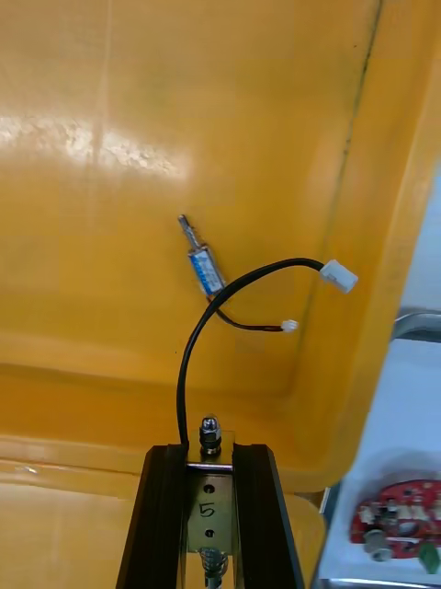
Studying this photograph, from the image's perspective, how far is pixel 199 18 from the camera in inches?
8.04

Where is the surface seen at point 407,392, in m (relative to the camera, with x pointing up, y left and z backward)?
(-0.078, -0.143, -0.261)

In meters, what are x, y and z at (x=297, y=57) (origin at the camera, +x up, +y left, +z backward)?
(0.134, -0.050, -0.211)

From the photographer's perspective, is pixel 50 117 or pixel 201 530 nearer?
pixel 201 530

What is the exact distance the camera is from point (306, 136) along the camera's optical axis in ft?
0.725

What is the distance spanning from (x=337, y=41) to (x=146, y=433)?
0.829 ft

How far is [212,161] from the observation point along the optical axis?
0.222 meters

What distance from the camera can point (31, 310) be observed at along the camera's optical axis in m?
0.237

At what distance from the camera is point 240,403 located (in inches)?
9.85

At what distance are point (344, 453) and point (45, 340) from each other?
198 millimetres

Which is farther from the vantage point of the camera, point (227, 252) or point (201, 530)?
point (227, 252)

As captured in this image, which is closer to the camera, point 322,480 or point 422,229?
point 322,480

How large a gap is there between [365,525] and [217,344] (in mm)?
188

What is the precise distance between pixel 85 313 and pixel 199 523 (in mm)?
171

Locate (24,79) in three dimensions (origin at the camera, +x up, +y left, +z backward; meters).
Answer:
(0.119, 0.108, -0.206)

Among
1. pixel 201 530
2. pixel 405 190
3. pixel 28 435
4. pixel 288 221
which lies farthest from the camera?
pixel 288 221

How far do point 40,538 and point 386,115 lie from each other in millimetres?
373

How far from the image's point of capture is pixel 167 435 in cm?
20.5

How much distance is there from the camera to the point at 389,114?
0.185m

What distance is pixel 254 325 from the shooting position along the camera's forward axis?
247 millimetres

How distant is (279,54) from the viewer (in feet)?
0.690

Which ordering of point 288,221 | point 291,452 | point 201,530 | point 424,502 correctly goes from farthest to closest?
point 424,502, point 288,221, point 291,452, point 201,530

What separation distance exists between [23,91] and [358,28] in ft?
0.654
